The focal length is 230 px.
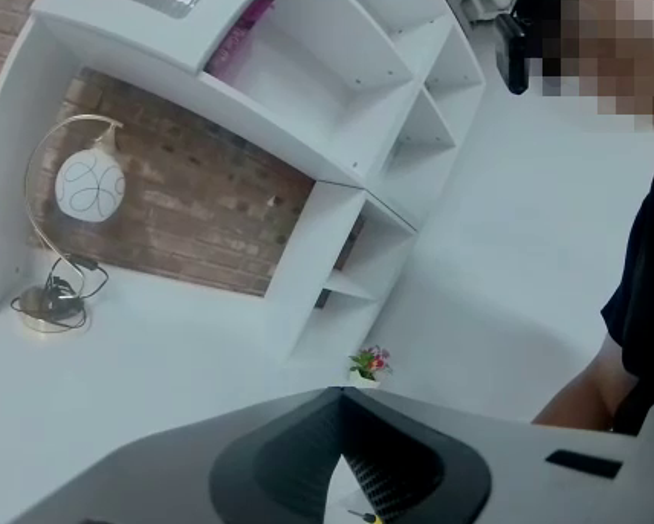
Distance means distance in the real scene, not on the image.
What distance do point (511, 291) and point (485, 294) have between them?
87 mm

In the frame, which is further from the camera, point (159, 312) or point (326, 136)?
point (326, 136)

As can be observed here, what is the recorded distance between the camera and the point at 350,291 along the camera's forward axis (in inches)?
25.42

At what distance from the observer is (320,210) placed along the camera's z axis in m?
0.652

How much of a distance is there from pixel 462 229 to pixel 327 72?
713mm

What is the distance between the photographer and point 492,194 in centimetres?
73.3

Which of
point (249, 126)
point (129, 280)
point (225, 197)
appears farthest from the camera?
point (225, 197)

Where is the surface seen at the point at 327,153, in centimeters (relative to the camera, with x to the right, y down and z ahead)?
(0.0, -22.6, 45.7)

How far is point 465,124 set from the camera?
668 millimetres

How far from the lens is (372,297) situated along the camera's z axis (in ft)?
2.344

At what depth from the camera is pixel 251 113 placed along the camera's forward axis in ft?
1.190

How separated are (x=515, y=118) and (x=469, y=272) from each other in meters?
0.694

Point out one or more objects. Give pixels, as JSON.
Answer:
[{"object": "round lamp", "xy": [84, 193]}]

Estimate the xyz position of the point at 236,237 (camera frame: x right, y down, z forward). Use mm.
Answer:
(-296, -81, 726)

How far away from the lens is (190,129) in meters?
0.530

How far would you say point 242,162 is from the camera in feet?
2.123

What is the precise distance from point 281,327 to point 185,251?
376 millimetres

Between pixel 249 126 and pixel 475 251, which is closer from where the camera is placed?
pixel 249 126
